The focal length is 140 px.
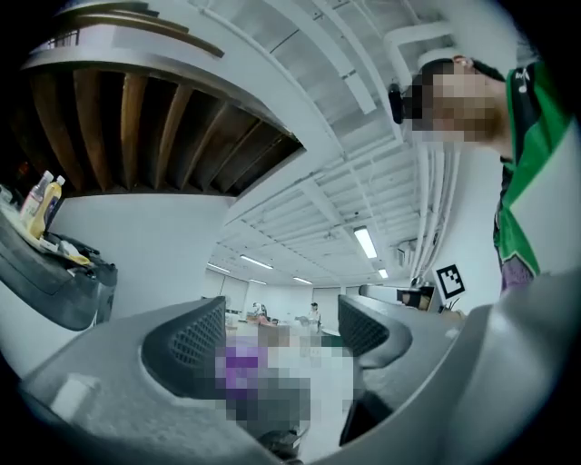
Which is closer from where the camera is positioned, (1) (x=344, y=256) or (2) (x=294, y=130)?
(2) (x=294, y=130)

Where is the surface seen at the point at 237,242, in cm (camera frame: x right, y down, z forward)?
(-150.3, 33.9, 386.6)

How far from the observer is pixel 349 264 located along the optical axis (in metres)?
4.225

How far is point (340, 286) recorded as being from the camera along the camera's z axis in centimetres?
637.9

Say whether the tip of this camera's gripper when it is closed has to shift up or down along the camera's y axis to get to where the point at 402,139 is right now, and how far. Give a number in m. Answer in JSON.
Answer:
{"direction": "up", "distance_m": 0.766}

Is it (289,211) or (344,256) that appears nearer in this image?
(289,211)

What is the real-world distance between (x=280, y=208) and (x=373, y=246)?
70.35 inches

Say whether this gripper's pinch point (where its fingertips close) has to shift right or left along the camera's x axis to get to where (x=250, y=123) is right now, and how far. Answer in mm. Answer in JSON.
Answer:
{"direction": "left", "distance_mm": 289}

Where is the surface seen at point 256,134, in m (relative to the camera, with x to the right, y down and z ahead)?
(-0.284, -0.849, 1.047)

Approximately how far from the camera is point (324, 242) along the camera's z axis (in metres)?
3.140

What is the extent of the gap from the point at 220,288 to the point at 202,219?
6.403 m

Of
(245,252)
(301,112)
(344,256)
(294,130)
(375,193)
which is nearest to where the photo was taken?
(301,112)

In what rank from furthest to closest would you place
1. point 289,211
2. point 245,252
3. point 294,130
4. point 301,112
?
1. point 245,252
2. point 289,211
3. point 294,130
4. point 301,112

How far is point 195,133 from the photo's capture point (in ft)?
2.472

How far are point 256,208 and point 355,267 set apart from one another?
13.140ft

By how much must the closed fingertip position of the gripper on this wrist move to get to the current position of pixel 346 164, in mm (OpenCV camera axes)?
(504, -648, 995)

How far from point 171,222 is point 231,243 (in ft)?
9.286

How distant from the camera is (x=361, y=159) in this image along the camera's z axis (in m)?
1.023

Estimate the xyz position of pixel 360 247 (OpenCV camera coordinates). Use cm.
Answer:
(156.4, 35.1, 278.0)

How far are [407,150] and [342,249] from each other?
2585 millimetres

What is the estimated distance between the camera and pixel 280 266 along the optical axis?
5.249 m

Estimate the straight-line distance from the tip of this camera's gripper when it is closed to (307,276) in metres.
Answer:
6.227

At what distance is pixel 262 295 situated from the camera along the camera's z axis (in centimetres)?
647.6

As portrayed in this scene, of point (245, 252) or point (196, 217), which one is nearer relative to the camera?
point (196, 217)

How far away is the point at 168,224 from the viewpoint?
4.001 feet

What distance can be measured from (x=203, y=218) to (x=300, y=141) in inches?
56.53

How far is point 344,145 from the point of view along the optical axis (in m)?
1.050
